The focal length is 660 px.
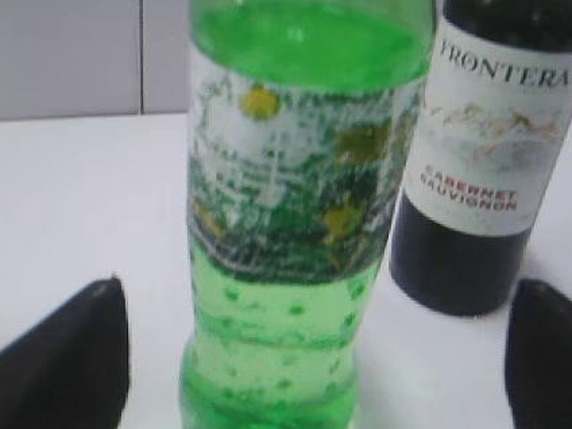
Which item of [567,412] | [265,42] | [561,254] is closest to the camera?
[567,412]

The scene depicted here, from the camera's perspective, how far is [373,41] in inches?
5.71

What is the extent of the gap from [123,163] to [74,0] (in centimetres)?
11.0

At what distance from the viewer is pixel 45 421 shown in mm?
89

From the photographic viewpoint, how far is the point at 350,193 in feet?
0.533

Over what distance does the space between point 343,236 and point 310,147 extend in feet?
0.096

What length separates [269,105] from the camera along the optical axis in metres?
0.147

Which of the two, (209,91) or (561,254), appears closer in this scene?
(209,91)

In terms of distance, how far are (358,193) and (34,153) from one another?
24.4 cm

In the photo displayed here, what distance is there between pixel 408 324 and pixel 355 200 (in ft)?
0.452

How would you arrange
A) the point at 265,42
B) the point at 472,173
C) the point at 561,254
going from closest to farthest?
the point at 265,42 < the point at 472,173 < the point at 561,254

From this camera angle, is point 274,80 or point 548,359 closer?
point 548,359

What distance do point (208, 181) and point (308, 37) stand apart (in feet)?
0.155

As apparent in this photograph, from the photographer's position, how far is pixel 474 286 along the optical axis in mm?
293

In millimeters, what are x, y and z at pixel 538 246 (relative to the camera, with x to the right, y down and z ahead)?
(127, 16, 334)

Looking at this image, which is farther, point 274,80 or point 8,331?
point 8,331

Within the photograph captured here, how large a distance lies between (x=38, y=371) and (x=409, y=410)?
186 millimetres

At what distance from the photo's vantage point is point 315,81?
14.3 cm

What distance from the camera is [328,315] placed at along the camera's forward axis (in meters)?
0.193

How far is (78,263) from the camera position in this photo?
293 mm

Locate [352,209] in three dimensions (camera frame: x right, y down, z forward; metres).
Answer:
(0.017, -0.001, 0.166)

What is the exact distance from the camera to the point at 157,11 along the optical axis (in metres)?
0.402

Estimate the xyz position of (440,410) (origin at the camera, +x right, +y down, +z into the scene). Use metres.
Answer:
(0.057, 0.072, 0.252)
